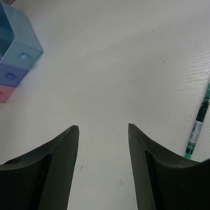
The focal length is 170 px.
Q: Which side of the fingers is the dark green pen at (201, 114) on, and how far over? A rough figure will do. Tell me briefly.
A: Approximately 130 mm to the right.
Q: What is the forward (approach-axis) distance from the jaw tips to the dark green pen at (201, 114)? A rough figure will do. Tell me briefly.
A: 58 mm from the fingertips.
